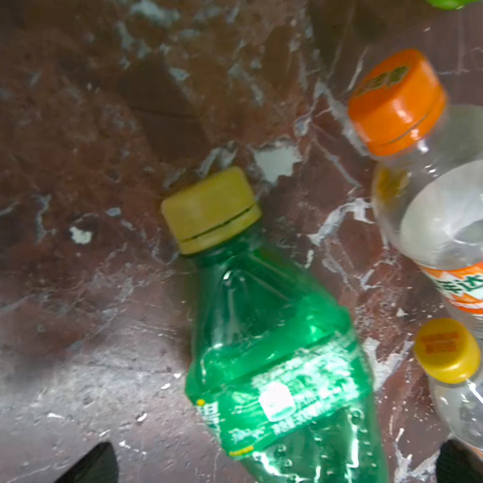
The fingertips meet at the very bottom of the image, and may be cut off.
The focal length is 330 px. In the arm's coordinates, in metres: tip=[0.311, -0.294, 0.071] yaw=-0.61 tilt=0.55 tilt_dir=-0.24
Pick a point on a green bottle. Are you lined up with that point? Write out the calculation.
Green bottle: at (280, 393)
Going straight down, the gripper lands at: (232, 403)
Error right in the picture ≈ 0.016 m
Error up in the picture ≈ 0.001 m
Picture right, in the arm's axes = (cos(yaw), sin(yaw)) = (cos(-0.61), sin(-0.61)) = (0.820, -0.573)
Picture up, in the arm's axes = (-sin(yaw), cos(yaw)) = (0.573, 0.820)
Move = error right · picture right + error up · picture up = 0.016 · (0.820, -0.573) + 0.001 · (0.573, 0.820) = (0.014, -0.008) m
Goal = tip + move = (0.311, -0.294) + (0.014, -0.008) = (0.325, -0.302) m
Length of the move = √(0.014² + (-0.008)²) = 0.016 m
Lined up (within 0.02 m)? 0.016 < 0.02, so yes
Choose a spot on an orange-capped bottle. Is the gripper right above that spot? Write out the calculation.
Orange-capped bottle: at (458, 209)
Going straight down, the gripper lands at: (232, 403)
Error right in the picture ≈ 0.082 m
Error up in the picture ≈ 0.062 m
Picture right, in the arm's axes = (cos(yaw), sin(yaw)) = (cos(-0.61), sin(-0.61)) = (0.820, -0.573)
Picture up, in the arm's axes = (-sin(yaw), cos(yaw)) = (0.573, 0.820)
Move = error right · picture right + error up · picture up = 0.082 · (0.820, -0.573) + 0.062 · (0.573, 0.820) = (0.103, 0.004) m
Goal = tip + move = (0.311, -0.294) + (0.103, 0.004) = (0.414, -0.290) m
Length of the move = √(0.103² + 0.004²) = 0.103 m
Lined up (within 0.02 m)? 0.103 ≥ 0.02, so no
